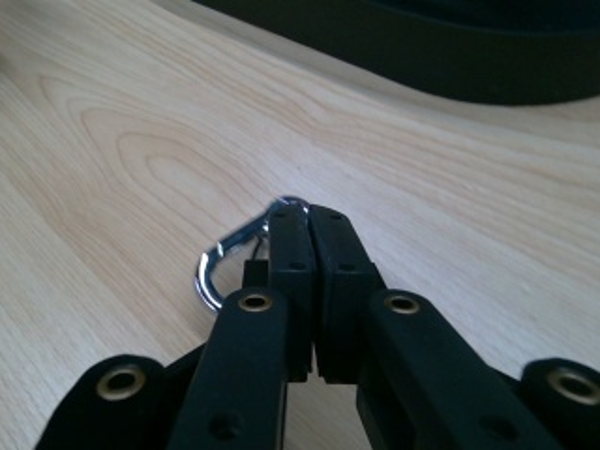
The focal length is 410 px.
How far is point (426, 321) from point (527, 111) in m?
0.127

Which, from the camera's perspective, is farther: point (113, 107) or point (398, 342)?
point (113, 107)

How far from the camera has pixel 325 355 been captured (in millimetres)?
78

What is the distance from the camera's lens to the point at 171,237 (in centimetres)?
14.2

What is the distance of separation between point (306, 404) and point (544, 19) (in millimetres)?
193

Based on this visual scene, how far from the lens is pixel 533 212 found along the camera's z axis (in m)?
0.136

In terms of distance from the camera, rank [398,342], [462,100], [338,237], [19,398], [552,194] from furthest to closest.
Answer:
[462,100] > [552,194] > [19,398] > [338,237] > [398,342]

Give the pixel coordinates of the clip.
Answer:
(237, 257)

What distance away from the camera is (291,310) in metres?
0.076

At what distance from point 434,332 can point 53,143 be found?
0.585ft

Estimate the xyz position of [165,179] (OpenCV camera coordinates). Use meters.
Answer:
(-0.053, -0.018, 0.157)

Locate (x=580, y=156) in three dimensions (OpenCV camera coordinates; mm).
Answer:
(96, -24, 147)

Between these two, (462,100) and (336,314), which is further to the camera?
(462,100)

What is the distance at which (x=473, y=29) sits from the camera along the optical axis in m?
0.140

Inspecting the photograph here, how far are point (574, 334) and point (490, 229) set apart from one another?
1.44 inches

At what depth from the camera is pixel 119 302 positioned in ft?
0.423

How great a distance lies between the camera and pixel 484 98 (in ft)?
0.528

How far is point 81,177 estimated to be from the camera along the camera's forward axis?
0.528 ft
